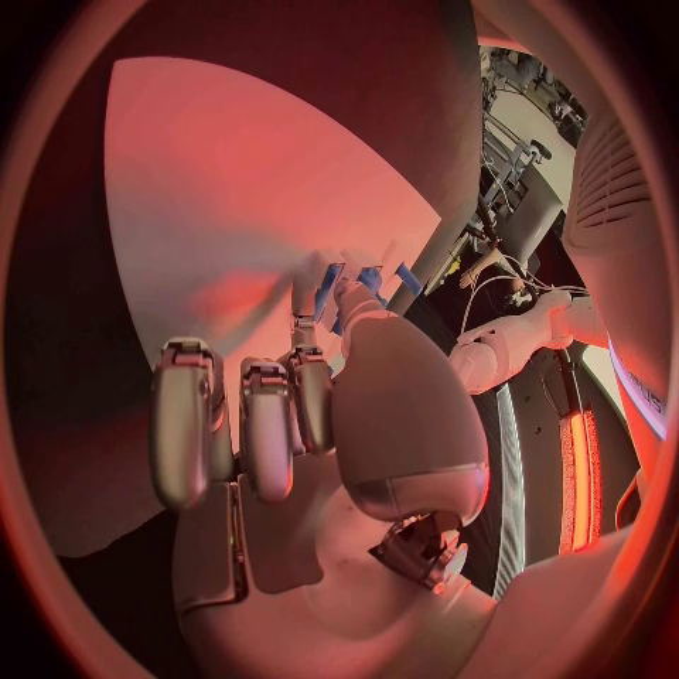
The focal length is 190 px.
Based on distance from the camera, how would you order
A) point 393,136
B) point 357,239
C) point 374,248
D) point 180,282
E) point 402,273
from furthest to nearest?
point 402,273, point 374,248, point 357,239, point 393,136, point 180,282

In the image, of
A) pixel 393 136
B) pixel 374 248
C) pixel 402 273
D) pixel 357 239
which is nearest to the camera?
pixel 393 136

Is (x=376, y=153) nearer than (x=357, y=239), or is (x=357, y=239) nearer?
(x=376, y=153)

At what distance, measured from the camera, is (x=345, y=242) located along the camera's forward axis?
0.141 m

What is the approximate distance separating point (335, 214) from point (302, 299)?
50 millimetres

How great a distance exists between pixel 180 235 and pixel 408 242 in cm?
25.2

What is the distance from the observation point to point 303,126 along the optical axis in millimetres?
62

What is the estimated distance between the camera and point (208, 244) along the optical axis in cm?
6.8

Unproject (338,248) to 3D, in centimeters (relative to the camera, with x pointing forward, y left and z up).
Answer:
(14.0, -0.4, 5.6)

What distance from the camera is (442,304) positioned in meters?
2.385

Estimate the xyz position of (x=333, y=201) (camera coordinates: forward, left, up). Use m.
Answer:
(0.104, 0.001, 0.067)

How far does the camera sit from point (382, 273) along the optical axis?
0.223m

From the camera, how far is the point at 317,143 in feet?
0.235

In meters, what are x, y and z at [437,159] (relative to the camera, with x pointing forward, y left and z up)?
(0.151, -0.111, 0.154)

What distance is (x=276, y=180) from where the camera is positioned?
0.072m

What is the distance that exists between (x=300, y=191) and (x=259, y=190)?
0.023m

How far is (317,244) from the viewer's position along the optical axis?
121mm

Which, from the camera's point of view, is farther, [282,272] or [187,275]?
[282,272]

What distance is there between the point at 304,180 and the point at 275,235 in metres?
0.028

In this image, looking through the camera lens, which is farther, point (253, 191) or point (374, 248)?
point (374, 248)

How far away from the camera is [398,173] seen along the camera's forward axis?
0.126 m

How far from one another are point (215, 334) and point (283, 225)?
0.066 meters

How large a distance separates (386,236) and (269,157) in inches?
5.76
